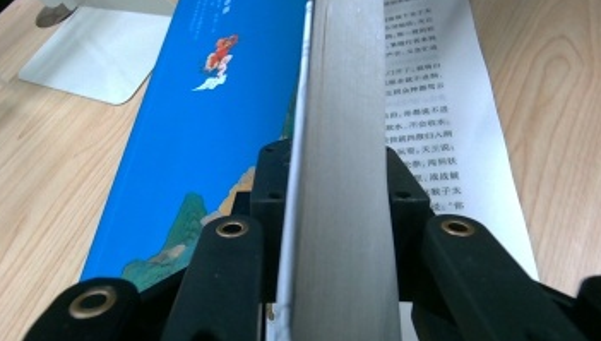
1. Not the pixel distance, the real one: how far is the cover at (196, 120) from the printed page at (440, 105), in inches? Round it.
5 in
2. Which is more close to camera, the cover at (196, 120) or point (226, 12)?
the cover at (196, 120)
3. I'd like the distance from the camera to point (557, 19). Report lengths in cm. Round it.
19 cm
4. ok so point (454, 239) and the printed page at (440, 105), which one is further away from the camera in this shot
the printed page at (440, 105)
